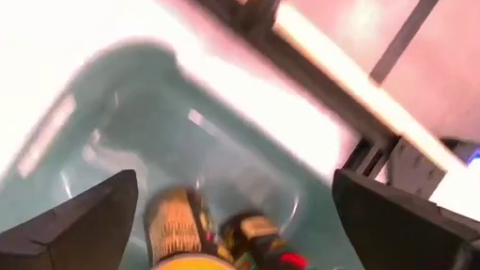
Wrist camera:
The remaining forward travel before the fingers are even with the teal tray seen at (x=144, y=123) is 112 mm.
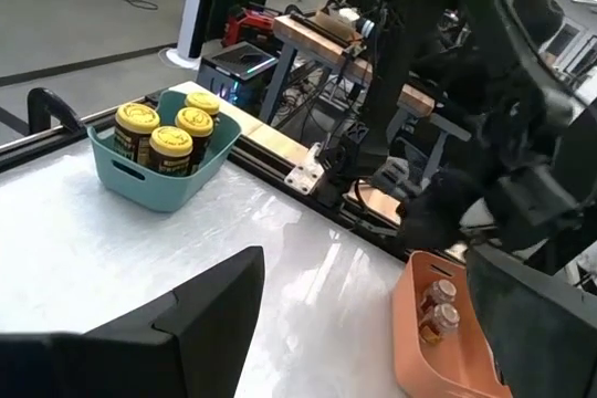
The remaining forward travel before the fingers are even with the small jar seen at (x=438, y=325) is 309 mm.
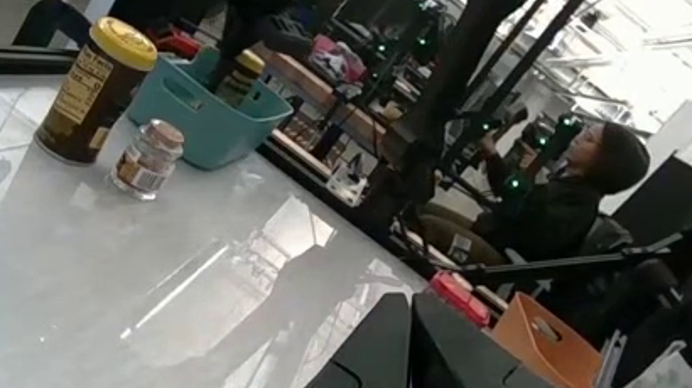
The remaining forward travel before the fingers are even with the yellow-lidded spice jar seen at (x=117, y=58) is 323 mm.
